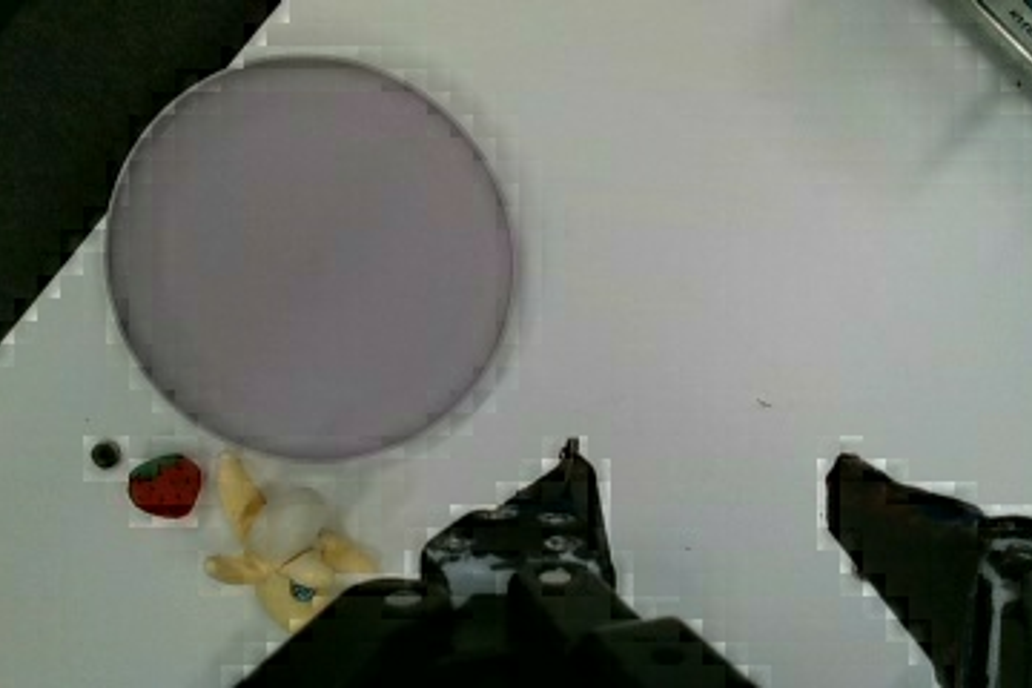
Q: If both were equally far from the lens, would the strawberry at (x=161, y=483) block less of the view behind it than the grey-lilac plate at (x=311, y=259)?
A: Yes
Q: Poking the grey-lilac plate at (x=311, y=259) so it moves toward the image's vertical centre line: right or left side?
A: Left
